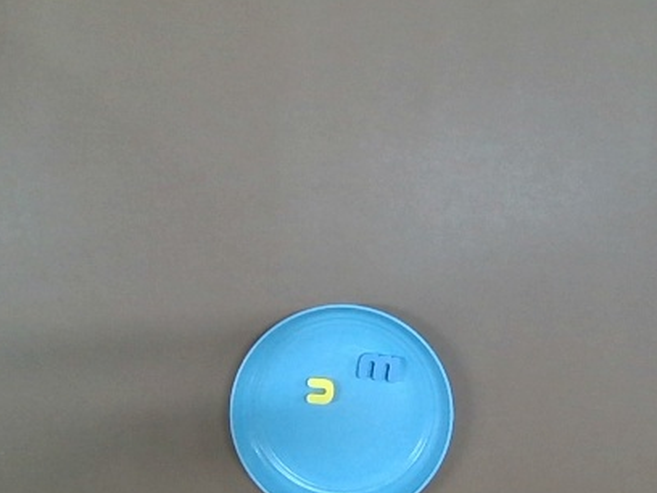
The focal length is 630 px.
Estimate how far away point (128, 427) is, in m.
0.58
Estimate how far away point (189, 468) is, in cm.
57.9
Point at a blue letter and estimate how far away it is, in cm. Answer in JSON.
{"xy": [384, 371], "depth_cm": 56.6}
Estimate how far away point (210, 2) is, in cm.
54.8
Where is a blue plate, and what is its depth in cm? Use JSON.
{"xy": [396, 476], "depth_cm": 57.1}
